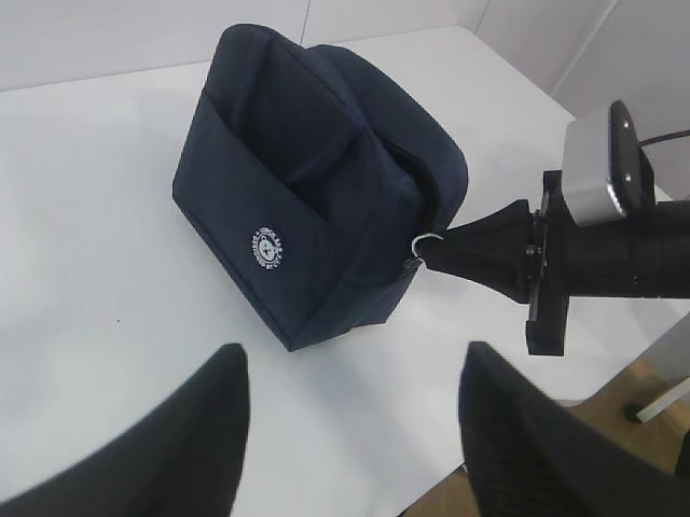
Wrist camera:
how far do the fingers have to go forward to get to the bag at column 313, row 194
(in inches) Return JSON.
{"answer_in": 10.8}
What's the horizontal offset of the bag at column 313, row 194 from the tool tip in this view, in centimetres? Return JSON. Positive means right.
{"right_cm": -2.8}
